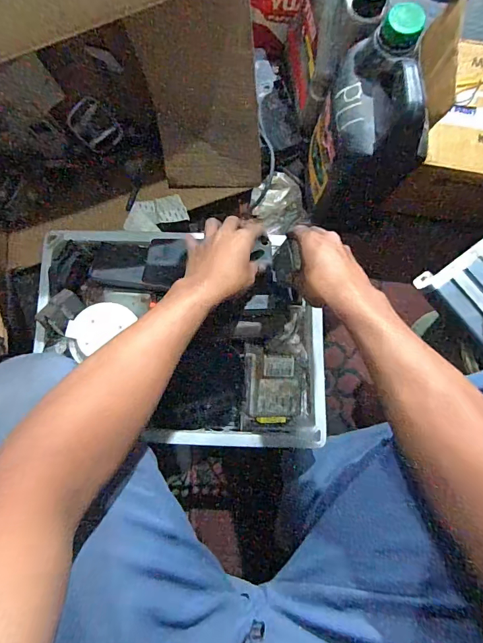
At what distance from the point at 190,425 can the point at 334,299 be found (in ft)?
1.047

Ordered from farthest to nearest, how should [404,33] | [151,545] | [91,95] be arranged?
[91,95] → [404,33] → [151,545]

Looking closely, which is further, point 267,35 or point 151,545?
point 267,35

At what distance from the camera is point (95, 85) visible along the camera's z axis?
0.633m

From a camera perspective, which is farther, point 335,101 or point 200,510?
point 200,510

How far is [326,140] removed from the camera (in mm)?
571

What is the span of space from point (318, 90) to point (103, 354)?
0.546m

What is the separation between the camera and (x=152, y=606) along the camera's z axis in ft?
1.206

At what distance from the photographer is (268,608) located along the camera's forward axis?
0.424 metres

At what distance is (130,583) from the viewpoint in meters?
0.354

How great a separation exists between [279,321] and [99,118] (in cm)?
49.2

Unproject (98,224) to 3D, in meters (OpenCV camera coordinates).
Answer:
(-0.293, -0.199, 0.753)

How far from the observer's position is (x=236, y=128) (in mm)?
627

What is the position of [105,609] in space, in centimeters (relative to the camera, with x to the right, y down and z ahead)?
(-11.7, 24.4, 32.9)

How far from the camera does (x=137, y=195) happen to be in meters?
0.683

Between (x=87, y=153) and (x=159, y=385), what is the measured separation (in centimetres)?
56.3

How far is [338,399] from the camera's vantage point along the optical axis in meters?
0.716

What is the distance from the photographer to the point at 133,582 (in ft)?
1.172

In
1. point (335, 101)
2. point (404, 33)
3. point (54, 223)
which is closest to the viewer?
point (404, 33)

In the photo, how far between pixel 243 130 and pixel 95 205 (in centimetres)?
32.7

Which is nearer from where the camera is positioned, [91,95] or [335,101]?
[335,101]

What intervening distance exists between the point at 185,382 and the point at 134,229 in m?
0.295

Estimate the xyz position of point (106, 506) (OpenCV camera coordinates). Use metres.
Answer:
(-0.124, 0.167, 0.348)
